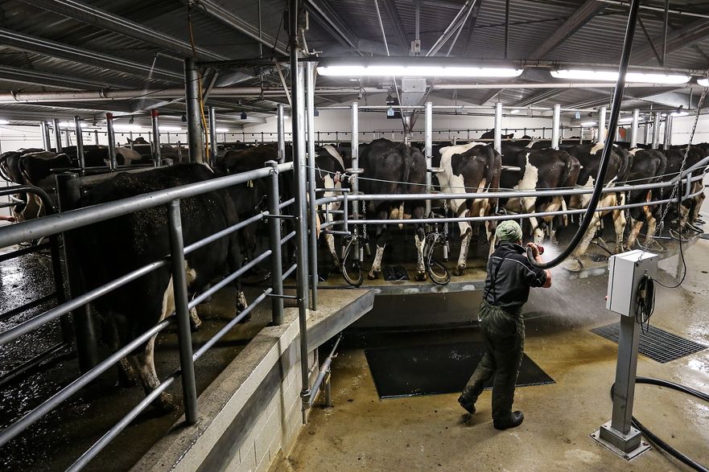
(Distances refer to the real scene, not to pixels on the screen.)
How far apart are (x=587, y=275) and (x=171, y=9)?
6.78m

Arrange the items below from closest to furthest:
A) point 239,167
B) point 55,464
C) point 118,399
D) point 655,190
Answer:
point 55,464 < point 118,399 < point 239,167 < point 655,190

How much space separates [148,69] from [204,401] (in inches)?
324

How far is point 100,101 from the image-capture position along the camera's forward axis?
990 centimetres

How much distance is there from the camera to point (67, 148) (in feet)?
33.9

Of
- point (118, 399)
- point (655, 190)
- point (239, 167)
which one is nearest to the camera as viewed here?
point (118, 399)

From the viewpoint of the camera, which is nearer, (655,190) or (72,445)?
(72,445)

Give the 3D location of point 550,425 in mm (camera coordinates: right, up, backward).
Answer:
(1663, -1606, -3734)

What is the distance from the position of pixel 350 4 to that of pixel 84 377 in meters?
8.02

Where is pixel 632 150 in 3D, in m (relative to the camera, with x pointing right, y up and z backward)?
(5.42, 1.66, -8.53)

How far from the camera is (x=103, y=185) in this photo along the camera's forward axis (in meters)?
2.62

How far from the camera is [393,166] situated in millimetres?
6412

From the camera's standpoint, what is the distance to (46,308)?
3.92 meters

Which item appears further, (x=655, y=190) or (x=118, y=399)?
(x=655, y=190)

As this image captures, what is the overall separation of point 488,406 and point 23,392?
11.6 ft

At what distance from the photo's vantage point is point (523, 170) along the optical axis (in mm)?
7077

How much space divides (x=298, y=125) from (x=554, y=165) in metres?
5.11

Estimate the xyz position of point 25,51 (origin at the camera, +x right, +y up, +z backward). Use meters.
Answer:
(-4.92, 2.77, -6.66)

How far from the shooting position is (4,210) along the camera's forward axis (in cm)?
1435

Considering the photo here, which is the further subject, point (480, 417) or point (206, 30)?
point (206, 30)

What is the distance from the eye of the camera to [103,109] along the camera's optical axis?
13.2 metres

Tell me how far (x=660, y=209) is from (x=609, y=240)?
997mm

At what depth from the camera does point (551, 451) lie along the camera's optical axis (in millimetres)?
3398
